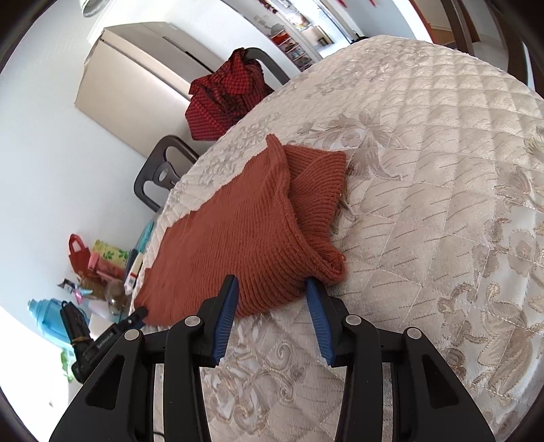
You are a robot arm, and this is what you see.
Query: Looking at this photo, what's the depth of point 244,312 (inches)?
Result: 5.5 in.
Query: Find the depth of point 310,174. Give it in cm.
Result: 15.2 cm.
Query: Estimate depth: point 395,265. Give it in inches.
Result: 3.6 in.
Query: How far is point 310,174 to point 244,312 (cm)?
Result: 11.3 cm.
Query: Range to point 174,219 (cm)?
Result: 46.9 cm.
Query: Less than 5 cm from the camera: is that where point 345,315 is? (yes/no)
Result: No.
